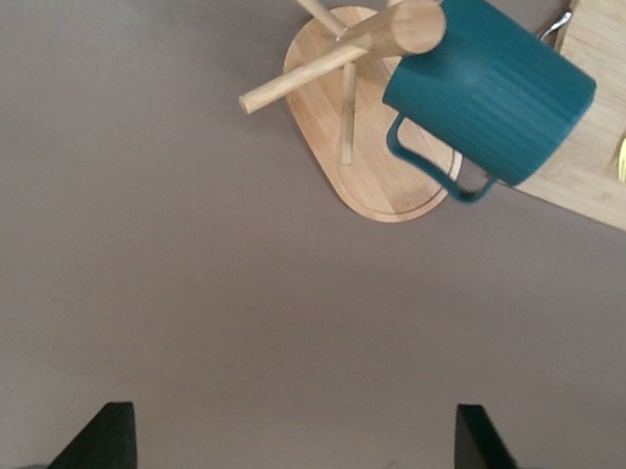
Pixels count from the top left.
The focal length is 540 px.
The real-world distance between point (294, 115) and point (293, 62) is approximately 5cm.
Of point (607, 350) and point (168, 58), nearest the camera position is point (168, 58).
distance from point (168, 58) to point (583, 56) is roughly 40cm
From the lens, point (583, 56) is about 52cm away.
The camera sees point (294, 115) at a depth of 52cm.
